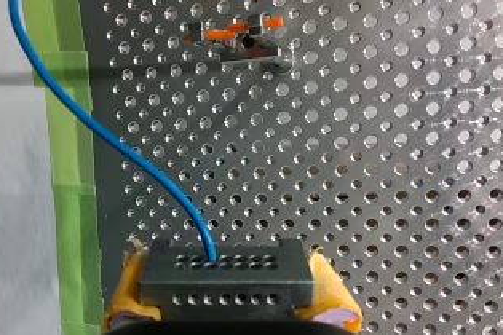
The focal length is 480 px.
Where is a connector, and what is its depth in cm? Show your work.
Pixel: (225, 270)
Edges: (141, 279), (312, 279)
Apparent size = 312 - 141 = 171 px
True size: about 3.9 cm
Depth = focal length * true size / apparent size = 480 * 3.9 / 171 = 10.9 cm
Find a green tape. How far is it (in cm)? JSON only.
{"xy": [69, 160], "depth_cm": 40.4}
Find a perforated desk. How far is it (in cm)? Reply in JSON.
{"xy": [396, 198], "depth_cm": 34.5}
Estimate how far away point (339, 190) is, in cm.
35.2
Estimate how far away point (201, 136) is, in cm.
36.9
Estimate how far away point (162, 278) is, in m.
0.11
